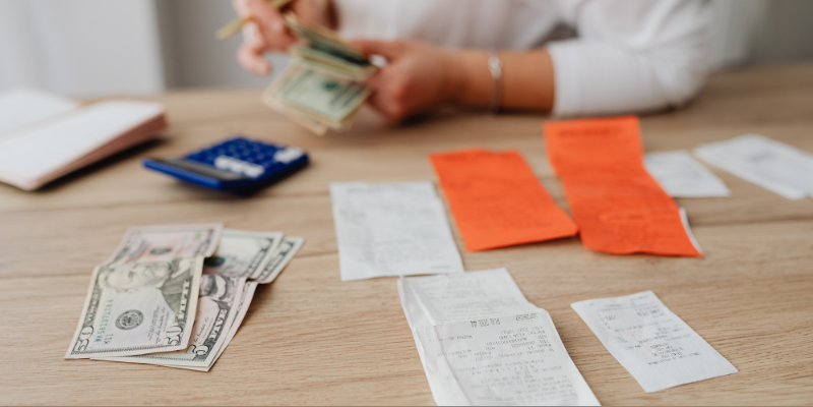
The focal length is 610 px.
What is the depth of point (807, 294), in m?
0.413
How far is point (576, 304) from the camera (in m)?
0.399
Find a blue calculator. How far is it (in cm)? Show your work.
Pixel: (235, 165)
Opposite edges: (147, 167), (306, 161)
Size in the image = sqrt((306 - 147)^2 + (167 - 161)^2) = 159 px
Actual size ≈ 14.2 cm
Depth = focal length * actual size / size in the image = 610 * 14.2 / 159 = 54.5 cm
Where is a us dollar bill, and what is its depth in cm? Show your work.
Pixel: (204, 325)
Opposite edges: (164, 364), (245, 278)
Size in the image = sqrt((245 - 164)^2 + (364 - 278)^2) = 118 px
Actual size ≈ 7.3 cm
Depth = focal length * actual size / size in the image = 610 * 7.3 / 118 = 37.7 cm
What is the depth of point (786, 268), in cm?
44.1
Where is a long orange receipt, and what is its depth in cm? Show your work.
Pixel: (614, 189)
Opposite edges: (563, 122), (667, 254)
Size in the image = sqrt((667 - 563)^2 + (254 - 122)^2) = 168 px
Actual size ≈ 14.9 cm
Depth = focal length * actual size / size in the image = 610 * 14.9 / 168 = 54.1 cm
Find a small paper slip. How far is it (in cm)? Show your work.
Pixel: (652, 342)
Opposite edges: (579, 301), (734, 372)
Size in the image = sqrt((734 - 579)^2 + (372 - 301)^2) = 170 px
Actual size ≈ 10.3 cm
Depth = focal length * actual size / size in the image = 610 * 10.3 / 170 = 37.0 cm
